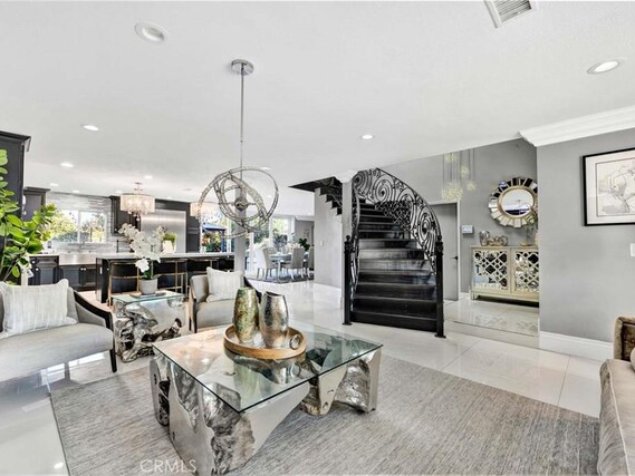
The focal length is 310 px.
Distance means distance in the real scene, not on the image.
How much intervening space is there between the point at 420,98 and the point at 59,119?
362 cm

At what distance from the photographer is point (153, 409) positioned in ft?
7.35

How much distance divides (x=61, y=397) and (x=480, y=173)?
7.26 metres

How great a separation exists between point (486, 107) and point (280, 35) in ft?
6.85

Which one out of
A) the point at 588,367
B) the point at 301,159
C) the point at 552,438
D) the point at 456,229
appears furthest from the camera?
the point at 456,229

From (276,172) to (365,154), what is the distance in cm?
169

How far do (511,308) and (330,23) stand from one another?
5.68m

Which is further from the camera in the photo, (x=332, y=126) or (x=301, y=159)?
(x=301, y=159)

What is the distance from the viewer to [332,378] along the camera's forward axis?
1990 mm

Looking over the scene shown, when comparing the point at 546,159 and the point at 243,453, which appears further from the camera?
the point at 546,159

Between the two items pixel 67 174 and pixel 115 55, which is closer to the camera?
pixel 115 55

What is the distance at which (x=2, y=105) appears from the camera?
2.81m

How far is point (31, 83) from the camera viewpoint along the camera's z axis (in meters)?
2.44

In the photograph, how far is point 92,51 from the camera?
2052mm

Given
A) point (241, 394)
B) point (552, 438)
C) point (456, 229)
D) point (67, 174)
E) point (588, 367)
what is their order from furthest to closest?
point (456, 229), point (67, 174), point (588, 367), point (552, 438), point (241, 394)

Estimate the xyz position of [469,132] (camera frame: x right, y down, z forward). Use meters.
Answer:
(1.73, -1.21, 3.57)

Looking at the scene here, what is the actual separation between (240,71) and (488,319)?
4.79 m

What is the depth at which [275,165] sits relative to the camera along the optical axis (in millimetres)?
4999

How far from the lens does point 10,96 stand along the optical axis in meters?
2.65

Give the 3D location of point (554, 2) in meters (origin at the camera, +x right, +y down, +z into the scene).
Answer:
(1.27, -1.26, 1.69)

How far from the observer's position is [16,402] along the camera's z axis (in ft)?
7.53

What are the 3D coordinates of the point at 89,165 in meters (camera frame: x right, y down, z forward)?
(-3.72, -1.18, 4.98)

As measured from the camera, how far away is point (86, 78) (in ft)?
7.83
